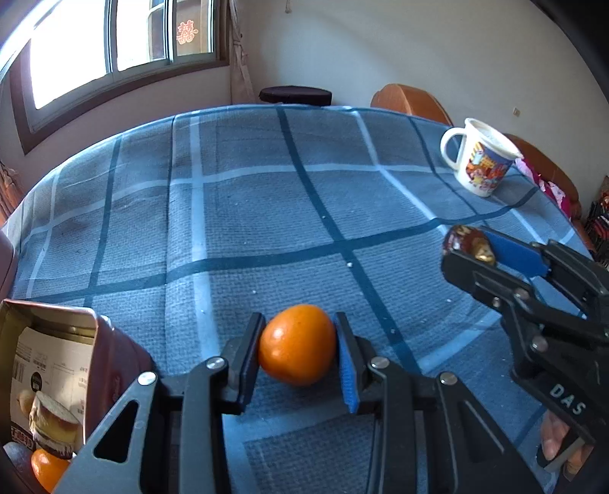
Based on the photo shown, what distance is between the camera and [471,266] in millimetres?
89

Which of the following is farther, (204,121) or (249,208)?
(204,121)

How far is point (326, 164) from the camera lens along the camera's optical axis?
0.235m

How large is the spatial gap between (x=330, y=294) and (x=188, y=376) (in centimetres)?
9.9

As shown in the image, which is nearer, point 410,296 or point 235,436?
point 235,436

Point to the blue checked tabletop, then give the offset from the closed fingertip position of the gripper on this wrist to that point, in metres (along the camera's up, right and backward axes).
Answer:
(267, 213), offset (0.074, -0.025, -0.058)

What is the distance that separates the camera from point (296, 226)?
182 millimetres

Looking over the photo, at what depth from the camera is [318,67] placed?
5.305ft

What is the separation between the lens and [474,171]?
242 mm

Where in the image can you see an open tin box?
(57, 365)

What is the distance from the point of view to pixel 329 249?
0.558ft

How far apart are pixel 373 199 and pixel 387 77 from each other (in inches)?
88.15

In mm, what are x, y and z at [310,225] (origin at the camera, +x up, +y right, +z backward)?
(28, 10, -185)

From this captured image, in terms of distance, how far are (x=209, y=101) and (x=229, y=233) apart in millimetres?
1926

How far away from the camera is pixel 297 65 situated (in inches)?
63.95

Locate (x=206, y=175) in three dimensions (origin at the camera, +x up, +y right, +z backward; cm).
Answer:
(8.3, -8.9, -20.4)

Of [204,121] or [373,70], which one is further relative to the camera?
[373,70]

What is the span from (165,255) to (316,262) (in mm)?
112

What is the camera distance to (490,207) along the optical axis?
0.804 ft
